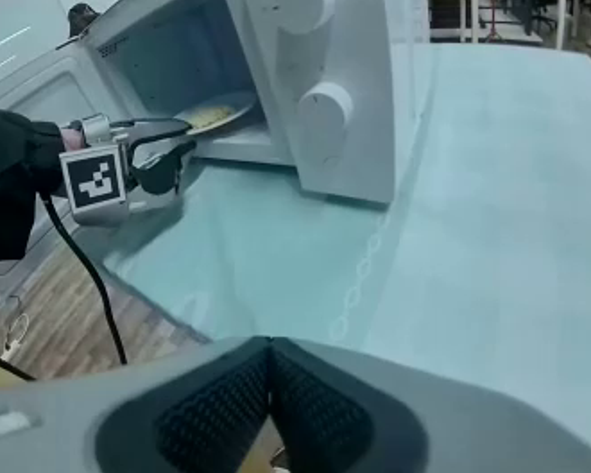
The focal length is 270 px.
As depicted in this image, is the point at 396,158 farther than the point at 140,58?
No

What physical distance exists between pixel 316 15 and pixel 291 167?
0.210m

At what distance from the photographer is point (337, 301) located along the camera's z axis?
208mm

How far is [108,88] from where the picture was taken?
32.5 cm

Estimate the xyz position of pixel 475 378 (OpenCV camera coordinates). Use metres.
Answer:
(0.114, 0.092, 0.148)

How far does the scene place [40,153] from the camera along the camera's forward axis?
0.584 ft

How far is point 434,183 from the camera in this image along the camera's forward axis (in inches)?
10.26

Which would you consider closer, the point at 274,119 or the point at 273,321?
the point at 273,321

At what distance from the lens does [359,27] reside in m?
0.129

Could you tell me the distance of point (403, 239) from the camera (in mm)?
229

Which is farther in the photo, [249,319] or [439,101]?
[439,101]

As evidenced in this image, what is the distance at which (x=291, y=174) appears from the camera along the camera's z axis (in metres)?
0.322

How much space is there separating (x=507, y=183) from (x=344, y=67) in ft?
0.693

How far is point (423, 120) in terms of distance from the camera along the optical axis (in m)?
0.337

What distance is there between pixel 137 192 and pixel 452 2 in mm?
3982

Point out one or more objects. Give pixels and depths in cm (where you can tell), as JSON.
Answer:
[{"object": "microwave", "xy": [325, 49], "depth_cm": 14.8}, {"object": "plate", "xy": [219, 117]}]

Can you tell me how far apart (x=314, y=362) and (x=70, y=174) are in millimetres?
237

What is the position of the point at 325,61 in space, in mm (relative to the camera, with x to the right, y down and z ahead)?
(21, -114, 155)
